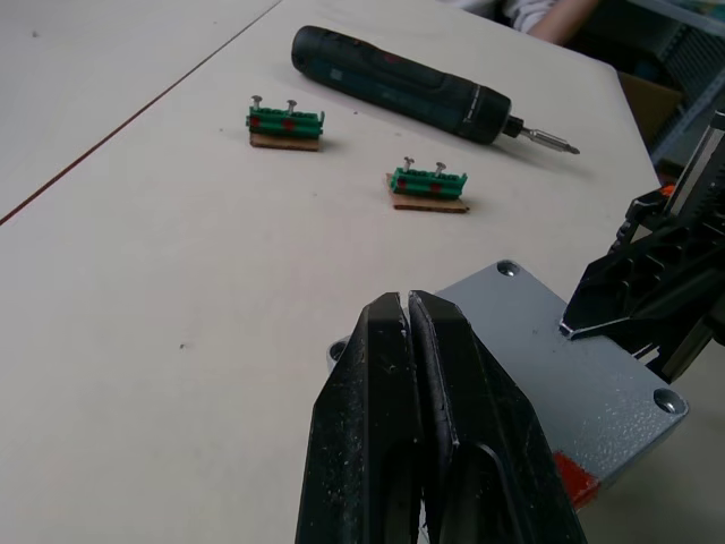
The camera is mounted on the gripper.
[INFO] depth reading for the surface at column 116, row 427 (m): 0.151
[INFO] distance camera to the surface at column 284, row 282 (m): 0.210
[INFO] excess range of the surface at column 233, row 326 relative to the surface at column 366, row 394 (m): 0.124
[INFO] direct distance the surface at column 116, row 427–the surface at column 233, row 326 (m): 0.056
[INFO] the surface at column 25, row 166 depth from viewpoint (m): 0.216
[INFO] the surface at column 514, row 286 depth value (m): 0.143
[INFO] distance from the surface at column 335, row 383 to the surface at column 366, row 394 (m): 0.007
